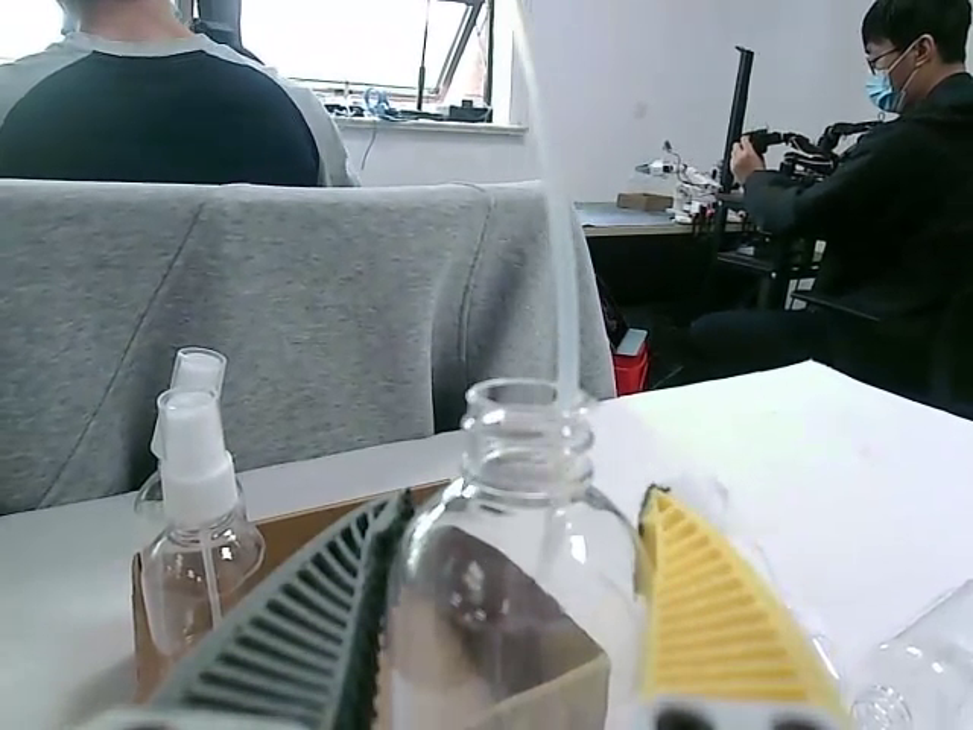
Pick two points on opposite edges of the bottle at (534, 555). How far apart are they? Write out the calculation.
Real size ~ 3.8 cm
Edge pixels: (399, 555), (643, 555)
Size in the image = 643 - 399 = 244 px
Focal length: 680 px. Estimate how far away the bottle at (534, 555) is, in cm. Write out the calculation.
Distance = focal length * real size / size in the image = 680 * 3.8 / 244 = 10.6 cm
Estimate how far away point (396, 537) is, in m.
0.109
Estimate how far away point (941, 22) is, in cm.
152.6
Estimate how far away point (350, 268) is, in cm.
45.7
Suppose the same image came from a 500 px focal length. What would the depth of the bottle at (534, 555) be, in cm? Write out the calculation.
Distance = focal length * real size / size in the image = 500 * 3.8 / 244 = 7.8 cm
